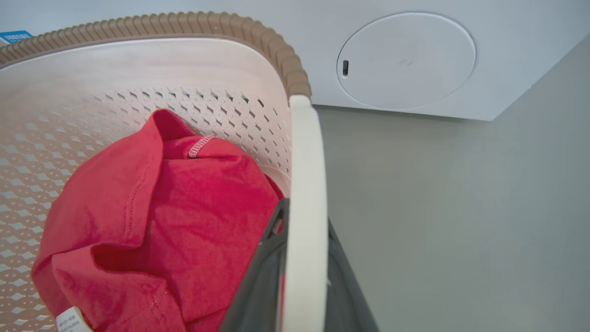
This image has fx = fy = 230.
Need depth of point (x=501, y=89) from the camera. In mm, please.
202 millimeters
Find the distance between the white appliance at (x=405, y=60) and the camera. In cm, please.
19.3 centimeters
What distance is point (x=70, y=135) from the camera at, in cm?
20.1 centimeters
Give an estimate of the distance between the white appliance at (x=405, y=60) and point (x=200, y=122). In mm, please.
184 millimeters
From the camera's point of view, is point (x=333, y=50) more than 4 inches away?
yep
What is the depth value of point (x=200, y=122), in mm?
193 millimeters
